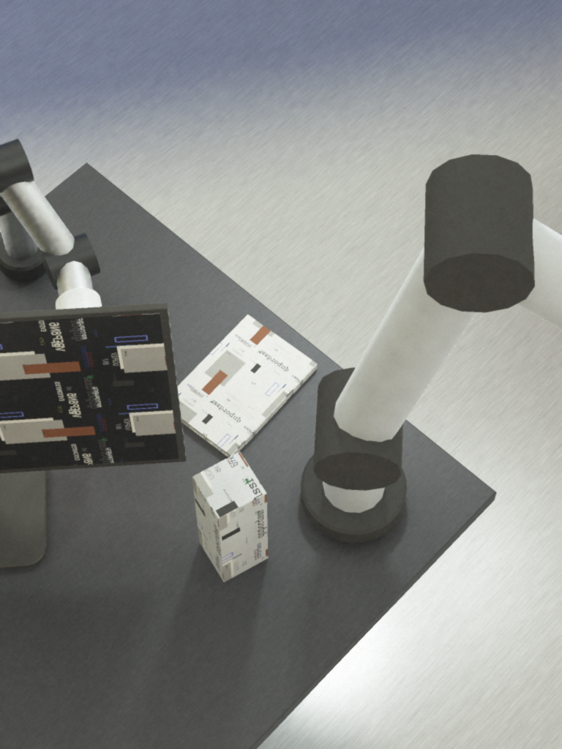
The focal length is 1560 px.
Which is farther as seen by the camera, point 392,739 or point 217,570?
point 392,739

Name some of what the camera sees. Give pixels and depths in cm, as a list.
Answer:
- box (231, 516): 189.7 cm

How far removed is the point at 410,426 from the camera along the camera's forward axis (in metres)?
2.178

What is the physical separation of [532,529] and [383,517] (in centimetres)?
102.0

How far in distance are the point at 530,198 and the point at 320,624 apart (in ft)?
2.378

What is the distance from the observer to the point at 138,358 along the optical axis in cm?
176.9

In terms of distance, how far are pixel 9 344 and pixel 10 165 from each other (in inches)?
17.01

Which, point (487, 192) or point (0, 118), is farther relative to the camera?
point (0, 118)

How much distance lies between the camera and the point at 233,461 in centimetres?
192.0

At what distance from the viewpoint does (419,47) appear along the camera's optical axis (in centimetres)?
361.3

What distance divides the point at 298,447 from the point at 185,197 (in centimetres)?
135.6

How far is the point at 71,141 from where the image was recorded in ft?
11.419

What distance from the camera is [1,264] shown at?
2.272m

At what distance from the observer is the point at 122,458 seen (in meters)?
1.989

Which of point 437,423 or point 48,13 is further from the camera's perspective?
point 48,13

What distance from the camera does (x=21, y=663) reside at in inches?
79.17

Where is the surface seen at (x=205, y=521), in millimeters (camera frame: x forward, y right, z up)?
(1976, -96, -187)

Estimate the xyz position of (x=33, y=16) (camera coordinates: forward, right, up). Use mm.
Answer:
(3659, -582, 842)
